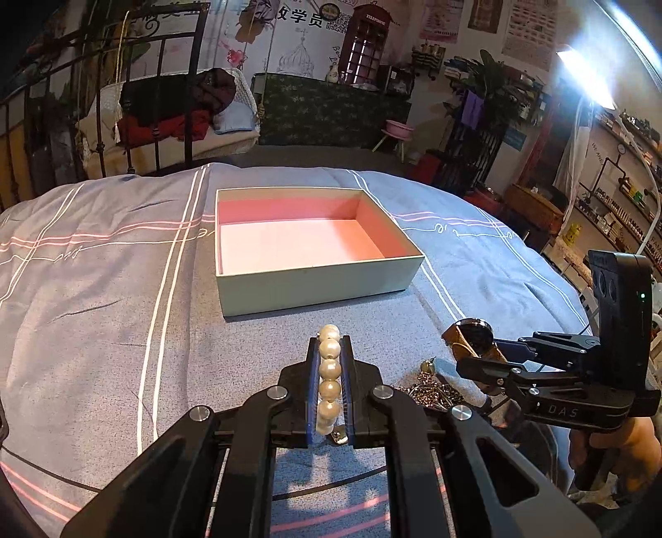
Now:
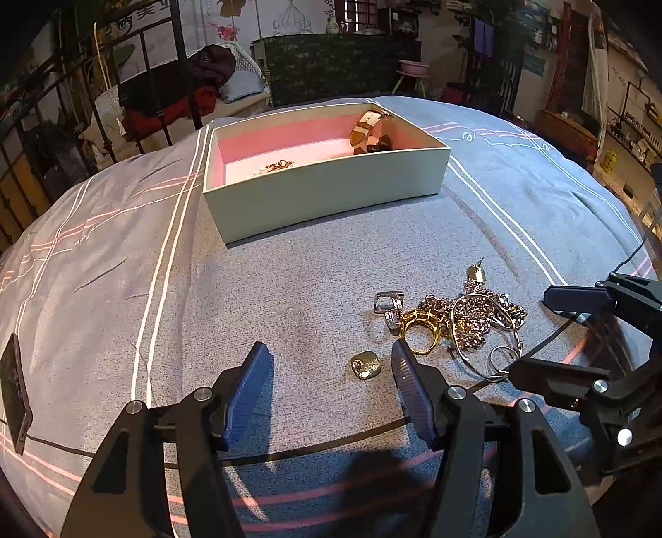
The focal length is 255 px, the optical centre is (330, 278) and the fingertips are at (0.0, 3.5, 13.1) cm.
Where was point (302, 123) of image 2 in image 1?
[296, 200]
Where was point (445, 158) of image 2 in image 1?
[418, 264]
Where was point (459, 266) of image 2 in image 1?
[415, 361]
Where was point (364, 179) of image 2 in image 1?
[350, 280]
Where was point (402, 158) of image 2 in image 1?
[383, 265]
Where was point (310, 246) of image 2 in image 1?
[299, 334]
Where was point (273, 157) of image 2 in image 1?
[266, 229]
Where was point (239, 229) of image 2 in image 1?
[239, 308]
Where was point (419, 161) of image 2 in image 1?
[396, 267]
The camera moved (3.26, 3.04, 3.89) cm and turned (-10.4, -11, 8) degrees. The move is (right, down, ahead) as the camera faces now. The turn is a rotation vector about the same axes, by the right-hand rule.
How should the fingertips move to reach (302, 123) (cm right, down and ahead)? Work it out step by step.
In image 1: (296, 200)
Lens distortion: too large to triangulate
Estimated depth ≈ 26.1 cm
Right of the camera ≈ -3.4 cm
Down from the camera ≈ -18.4 cm
From the fingertips = (right, down, depth) − fingertips = (-3.4, -18.4, 26.1) − (0.0, 3.5, 13.1) = (-3.4, -21.9, 13.0) cm
Between the fingers? no
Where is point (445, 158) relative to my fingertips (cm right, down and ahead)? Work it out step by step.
In image 1: (418, 264)
Lens distortion: too large to triangulate
Estimated depth ≈ 18.7 cm
Right of the camera ≈ 10.0 cm
Down from the camera ≈ -10.4 cm
From the fingertips = (right, down, depth) − fingertips = (10.0, -10.4, 18.7) − (0.0, 3.5, 13.1) = (10.0, -13.9, 5.6) cm
Between the fingers? no
